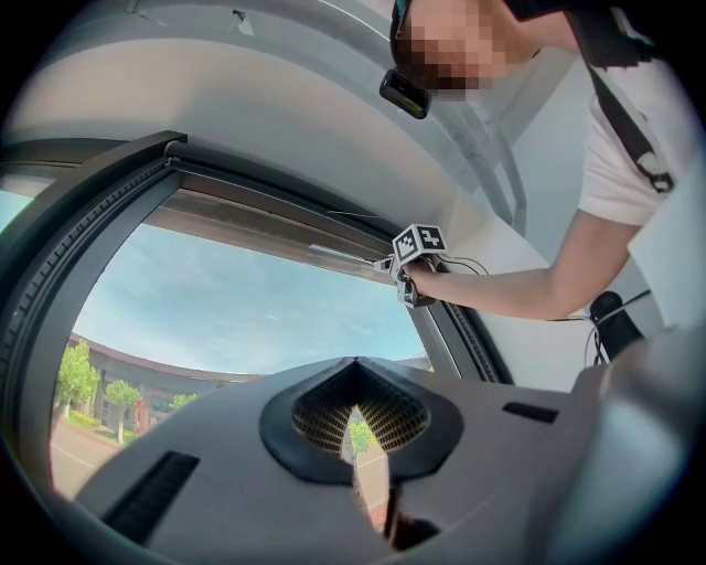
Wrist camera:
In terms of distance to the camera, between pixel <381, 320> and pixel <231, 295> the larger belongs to pixel <381, 320>.
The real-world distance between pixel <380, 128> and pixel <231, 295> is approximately 57.6 cm.
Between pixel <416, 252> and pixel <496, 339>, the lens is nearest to pixel <416, 252>.
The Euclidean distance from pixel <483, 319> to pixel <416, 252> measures 34.4 cm.
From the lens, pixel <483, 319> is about 42.3 cm away.
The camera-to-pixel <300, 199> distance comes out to 34.6 cm.
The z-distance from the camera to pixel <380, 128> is 34.8 cm.
